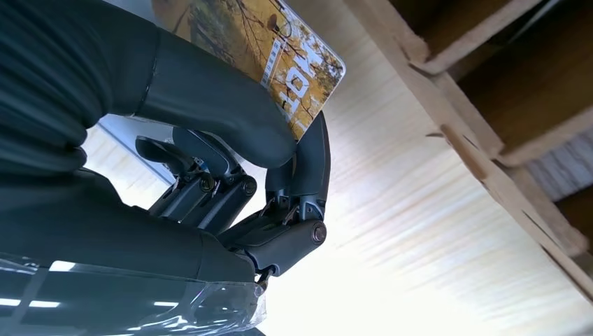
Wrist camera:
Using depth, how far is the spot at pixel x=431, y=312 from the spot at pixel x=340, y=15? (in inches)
8.8 inches

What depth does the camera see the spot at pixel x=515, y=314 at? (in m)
0.227 metres

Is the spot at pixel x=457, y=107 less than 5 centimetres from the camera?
No

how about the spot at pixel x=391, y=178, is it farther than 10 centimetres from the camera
Yes

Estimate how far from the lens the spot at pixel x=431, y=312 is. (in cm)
23.6 centimetres

